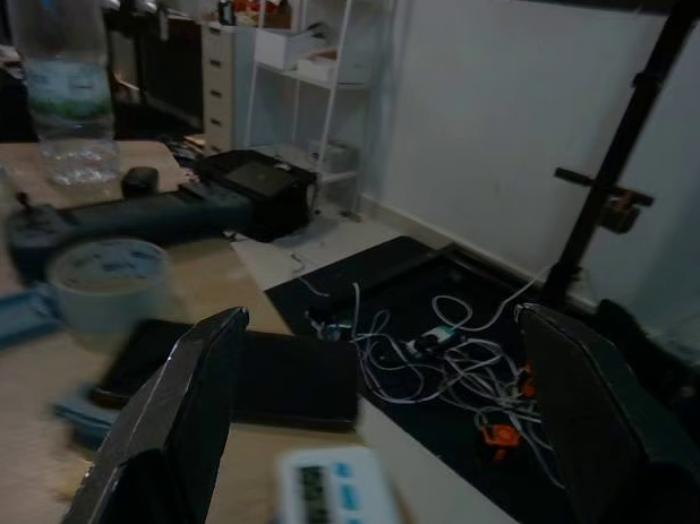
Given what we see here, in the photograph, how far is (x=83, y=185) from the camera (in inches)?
19.49

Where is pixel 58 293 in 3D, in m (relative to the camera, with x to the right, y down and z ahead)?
(-0.196, 0.021, 0.299)

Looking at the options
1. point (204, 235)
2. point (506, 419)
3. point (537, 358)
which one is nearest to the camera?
point (537, 358)

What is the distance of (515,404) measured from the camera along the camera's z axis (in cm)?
129.5

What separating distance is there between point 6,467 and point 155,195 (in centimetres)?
28.6

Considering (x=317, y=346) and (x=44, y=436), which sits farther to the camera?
(x=317, y=346)

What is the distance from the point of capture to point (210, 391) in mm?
75

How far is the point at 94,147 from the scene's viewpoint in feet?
1.65

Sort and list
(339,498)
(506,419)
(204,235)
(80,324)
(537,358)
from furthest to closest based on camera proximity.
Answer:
(506,419), (204,235), (80,324), (339,498), (537,358)

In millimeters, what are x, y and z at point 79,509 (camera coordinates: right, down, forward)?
(-36, 33, 60)

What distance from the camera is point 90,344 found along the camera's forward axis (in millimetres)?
291

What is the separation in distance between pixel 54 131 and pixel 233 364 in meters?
0.51

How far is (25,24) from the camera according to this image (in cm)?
41.6

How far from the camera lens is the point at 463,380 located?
4.441ft

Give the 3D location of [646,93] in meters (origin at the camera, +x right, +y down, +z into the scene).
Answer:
(0.840, -0.480, 1.287)

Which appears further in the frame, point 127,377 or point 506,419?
point 506,419

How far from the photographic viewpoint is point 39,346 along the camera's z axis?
0.28 meters

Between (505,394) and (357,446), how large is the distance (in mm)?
1205

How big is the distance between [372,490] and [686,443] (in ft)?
0.58

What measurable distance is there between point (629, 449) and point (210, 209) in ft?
1.42

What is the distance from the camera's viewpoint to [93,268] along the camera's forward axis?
1.112ft

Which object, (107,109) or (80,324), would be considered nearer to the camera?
(80,324)

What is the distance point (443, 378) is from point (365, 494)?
46.90 inches
